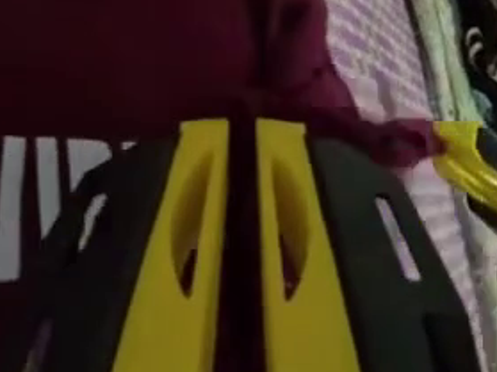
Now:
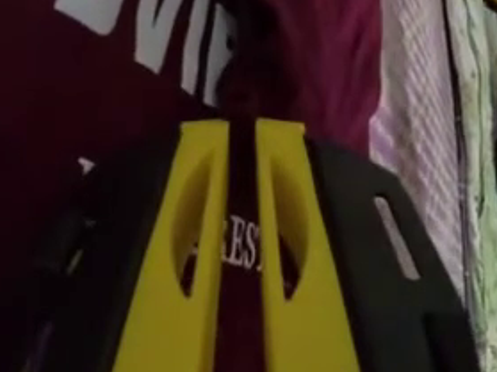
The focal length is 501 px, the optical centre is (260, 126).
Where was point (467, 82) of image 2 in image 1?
out of view
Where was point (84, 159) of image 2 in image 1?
out of view
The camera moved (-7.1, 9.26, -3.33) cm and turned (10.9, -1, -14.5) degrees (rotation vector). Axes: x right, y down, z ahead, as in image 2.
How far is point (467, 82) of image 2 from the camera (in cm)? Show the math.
Same point in image 1: out of view, so can't triangulate
Estimated depth ≈ 102.8 cm
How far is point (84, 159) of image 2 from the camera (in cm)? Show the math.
Same point in image 1: out of view, so can't triangulate
Estimated depth ≈ 16.7 cm
